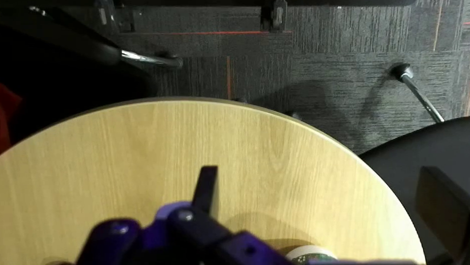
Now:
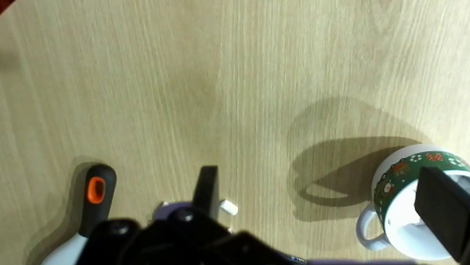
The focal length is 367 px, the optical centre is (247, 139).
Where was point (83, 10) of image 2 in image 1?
[64, 155]
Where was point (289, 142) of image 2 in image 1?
hidden
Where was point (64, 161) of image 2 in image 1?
[36, 261]
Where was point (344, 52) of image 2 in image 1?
[252, 184]
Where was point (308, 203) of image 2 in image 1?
out of view
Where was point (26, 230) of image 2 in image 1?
out of view
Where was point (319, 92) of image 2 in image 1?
[236, 210]
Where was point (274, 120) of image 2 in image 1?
hidden
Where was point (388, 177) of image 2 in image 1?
out of view
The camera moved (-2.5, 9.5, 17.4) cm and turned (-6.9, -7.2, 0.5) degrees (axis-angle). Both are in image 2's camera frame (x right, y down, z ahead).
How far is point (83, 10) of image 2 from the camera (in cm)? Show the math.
Same point in image 1: (64, 155)
Lens distortion: small
Without the rotation = (64, 155) rotated by (6.9, 7.2, -0.5) degrees = (118, 112)
Shift in y = 112 - 10 = 102 px
Pixels from centre = 112 - 139 = -27 px
Depth = (focal length * move down - pixels from centre * move ahead) / shift = (367 * 9.5 - (-27) * 17.4) / 102 = (3486.5 - (-469.8)) / 102 = 3956.3 / 102 = 38.8 cm
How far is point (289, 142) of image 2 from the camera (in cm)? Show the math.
Same point in image 1: hidden, so can't triangulate
Estimated depth: about 45.0 cm
